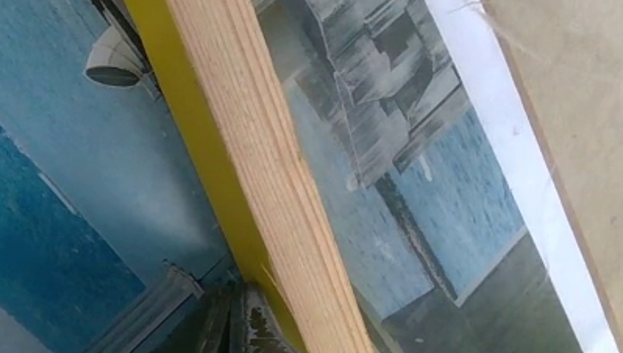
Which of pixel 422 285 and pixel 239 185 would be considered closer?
pixel 239 185

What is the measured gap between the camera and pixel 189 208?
142 mm

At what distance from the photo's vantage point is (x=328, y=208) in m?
0.162

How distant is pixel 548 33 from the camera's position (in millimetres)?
200

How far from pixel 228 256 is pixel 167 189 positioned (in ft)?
0.072

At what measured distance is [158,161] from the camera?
0.136 meters

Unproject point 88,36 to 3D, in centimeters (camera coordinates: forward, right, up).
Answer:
(12.3, -4.2, 2.6)

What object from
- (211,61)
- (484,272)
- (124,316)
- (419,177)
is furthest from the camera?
(484,272)

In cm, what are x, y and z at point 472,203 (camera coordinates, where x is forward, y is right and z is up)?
(19.0, 4.4, -0.8)

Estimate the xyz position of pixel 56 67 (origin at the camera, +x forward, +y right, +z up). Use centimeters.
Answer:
(12.1, -4.7, 2.0)

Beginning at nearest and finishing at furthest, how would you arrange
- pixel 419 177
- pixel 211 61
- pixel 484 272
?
pixel 211 61 < pixel 419 177 < pixel 484 272

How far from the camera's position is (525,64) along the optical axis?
0.197 metres

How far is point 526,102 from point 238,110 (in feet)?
0.350

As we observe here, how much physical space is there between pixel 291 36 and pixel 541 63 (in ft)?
0.295

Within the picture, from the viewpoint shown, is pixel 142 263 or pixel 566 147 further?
pixel 566 147

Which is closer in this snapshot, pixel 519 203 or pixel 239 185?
pixel 239 185

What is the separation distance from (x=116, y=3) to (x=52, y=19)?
0.012 metres

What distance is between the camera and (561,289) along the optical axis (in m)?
0.223

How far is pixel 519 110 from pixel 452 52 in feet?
0.102

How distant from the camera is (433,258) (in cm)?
18.6

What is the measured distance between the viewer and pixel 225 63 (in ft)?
0.383

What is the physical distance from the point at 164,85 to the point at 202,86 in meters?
0.016

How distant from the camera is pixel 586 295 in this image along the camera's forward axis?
233 millimetres
